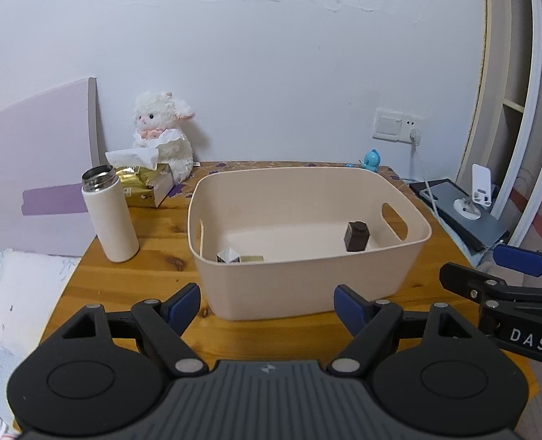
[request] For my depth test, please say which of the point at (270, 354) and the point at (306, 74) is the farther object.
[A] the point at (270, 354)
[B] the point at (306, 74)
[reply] B
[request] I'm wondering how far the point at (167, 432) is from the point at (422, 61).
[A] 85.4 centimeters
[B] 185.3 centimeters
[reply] A
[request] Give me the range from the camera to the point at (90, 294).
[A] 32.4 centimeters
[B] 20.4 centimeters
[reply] A
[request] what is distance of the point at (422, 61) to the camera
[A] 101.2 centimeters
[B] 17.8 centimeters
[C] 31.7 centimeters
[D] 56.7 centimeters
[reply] D
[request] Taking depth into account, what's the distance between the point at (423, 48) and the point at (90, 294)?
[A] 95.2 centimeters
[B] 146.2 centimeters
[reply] A
